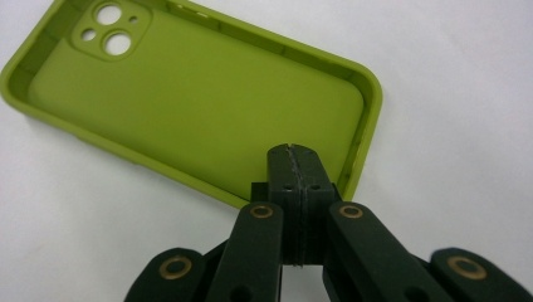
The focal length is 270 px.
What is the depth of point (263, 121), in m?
0.119
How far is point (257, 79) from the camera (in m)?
0.124
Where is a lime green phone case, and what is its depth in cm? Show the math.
Pixel: (215, 91)
Opposite edges: (29, 36), (364, 160)
Size in pixels = √((364 − 29)² + (160 − 36)²) = 357 px
True size ≈ 16.3 cm
Depth = focal length × true size / size in pixels = 270 × 16.3 / 357 = 12.3 cm
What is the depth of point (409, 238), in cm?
11.3
